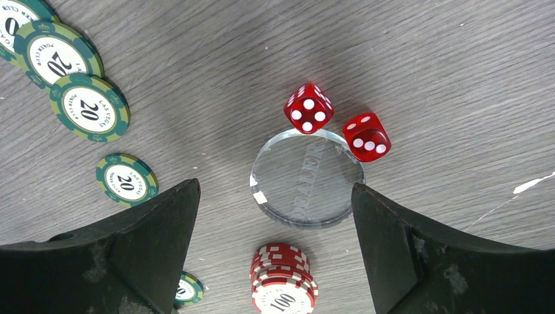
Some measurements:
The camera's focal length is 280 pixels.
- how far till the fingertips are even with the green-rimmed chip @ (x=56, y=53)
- 4.5 centimeters
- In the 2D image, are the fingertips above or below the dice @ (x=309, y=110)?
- below
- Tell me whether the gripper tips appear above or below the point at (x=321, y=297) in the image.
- above
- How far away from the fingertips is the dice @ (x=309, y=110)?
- 4.8 centimeters
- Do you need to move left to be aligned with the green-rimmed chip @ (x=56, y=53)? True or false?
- true
